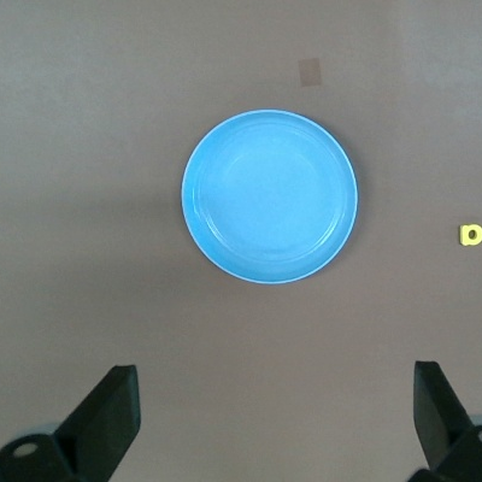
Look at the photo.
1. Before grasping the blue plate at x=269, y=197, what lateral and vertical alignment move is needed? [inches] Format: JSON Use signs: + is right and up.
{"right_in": -1.4, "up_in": 1.2}
